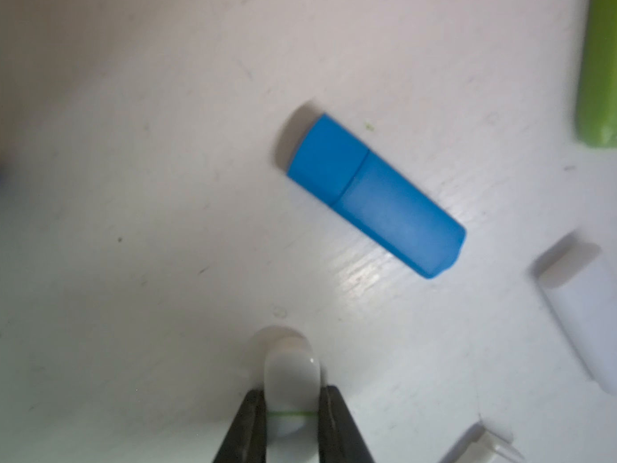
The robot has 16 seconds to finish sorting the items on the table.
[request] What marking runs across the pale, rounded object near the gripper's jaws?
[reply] a thin green line
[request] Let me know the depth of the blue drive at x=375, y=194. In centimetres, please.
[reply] 7.1 cm
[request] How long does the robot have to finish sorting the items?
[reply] The robot has 16 seconds to finish sorting.
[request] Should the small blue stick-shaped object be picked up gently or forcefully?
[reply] Gently
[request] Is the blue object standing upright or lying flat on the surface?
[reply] The blue object is lying flat on the surface.
